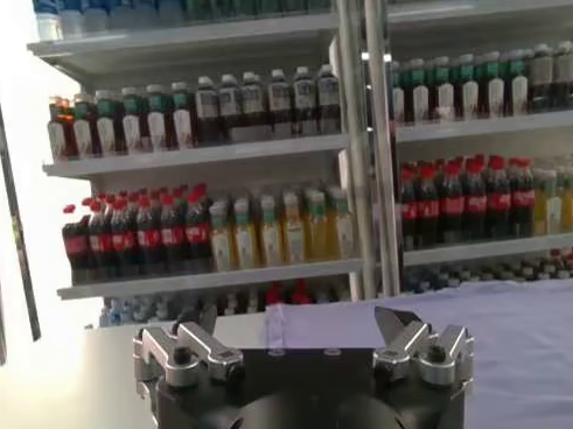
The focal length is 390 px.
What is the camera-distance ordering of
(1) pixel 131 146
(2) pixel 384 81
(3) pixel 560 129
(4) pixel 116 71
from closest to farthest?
(2) pixel 384 81
(1) pixel 131 146
(4) pixel 116 71
(3) pixel 560 129

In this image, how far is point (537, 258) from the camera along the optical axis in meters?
1.38

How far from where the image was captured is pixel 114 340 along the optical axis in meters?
0.53

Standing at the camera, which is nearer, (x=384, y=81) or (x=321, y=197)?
(x=384, y=81)

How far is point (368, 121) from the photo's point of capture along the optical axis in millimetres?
1018

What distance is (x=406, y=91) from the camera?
3.765ft

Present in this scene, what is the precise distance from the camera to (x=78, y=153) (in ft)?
3.62

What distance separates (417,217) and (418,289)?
26.8 cm

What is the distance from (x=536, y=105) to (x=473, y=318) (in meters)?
0.96

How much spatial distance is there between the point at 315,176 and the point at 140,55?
0.72m

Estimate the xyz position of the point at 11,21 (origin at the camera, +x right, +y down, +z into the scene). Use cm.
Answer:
(-114.3, -80.0, 155.4)

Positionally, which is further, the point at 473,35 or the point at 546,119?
the point at 473,35

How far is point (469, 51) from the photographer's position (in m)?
1.42

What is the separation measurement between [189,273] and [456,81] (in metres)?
0.97

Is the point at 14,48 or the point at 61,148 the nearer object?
the point at 61,148

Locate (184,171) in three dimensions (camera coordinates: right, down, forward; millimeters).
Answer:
(-376, -157, 1413)

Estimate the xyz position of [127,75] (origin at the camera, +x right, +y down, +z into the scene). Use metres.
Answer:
(-0.564, -0.494, 1.348)

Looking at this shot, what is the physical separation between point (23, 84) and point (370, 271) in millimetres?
1609

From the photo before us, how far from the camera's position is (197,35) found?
1093 mm

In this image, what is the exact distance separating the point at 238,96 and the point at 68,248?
2.173ft

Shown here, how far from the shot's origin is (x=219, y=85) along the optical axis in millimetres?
1124

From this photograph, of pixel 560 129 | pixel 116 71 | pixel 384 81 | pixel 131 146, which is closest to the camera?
pixel 384 81

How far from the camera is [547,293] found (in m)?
0.56
